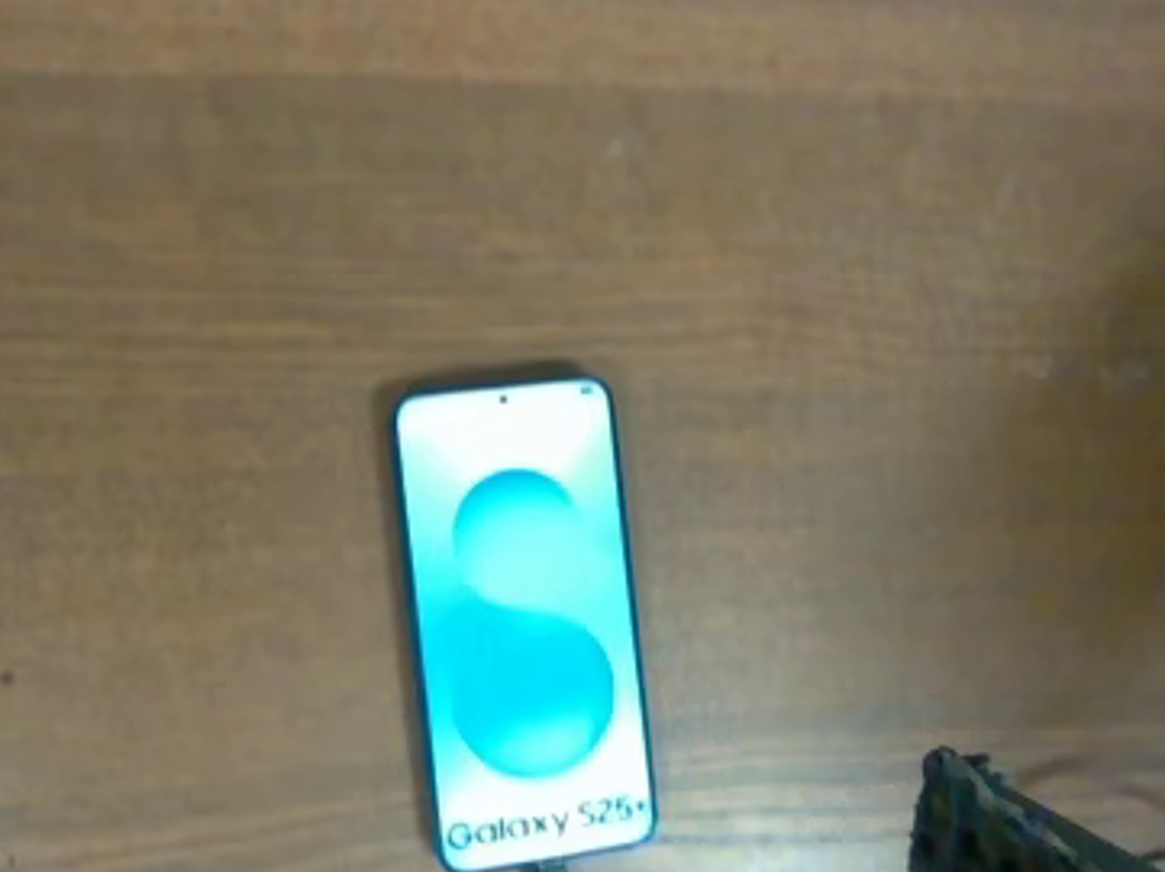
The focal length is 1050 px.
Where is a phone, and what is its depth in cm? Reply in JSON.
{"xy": [508, 447], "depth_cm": 34.7}
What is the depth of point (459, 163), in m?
0.36
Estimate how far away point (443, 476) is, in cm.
34.3
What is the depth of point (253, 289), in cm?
34.4
